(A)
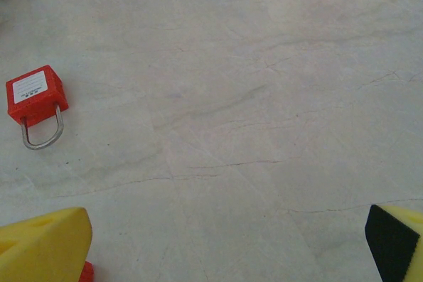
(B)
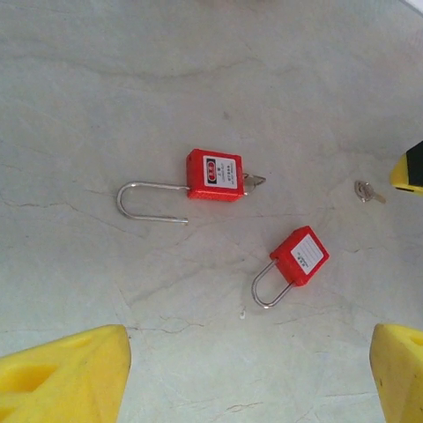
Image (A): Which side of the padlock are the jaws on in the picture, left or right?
Right
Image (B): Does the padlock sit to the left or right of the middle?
Right
